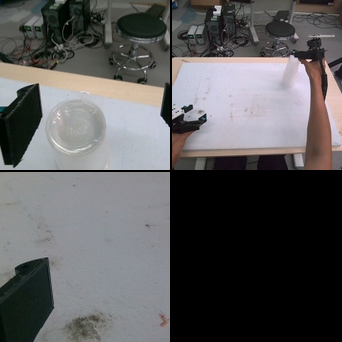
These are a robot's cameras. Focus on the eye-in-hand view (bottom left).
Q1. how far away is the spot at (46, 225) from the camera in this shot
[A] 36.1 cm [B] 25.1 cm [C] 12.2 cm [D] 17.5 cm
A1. B

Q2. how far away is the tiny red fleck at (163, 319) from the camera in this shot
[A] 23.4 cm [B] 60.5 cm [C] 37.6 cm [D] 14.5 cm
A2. D

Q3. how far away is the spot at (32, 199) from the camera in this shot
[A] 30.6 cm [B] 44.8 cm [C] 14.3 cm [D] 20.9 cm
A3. A

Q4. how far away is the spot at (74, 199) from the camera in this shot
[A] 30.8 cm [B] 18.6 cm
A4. A

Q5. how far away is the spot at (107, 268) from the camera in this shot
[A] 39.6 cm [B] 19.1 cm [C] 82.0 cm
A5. B

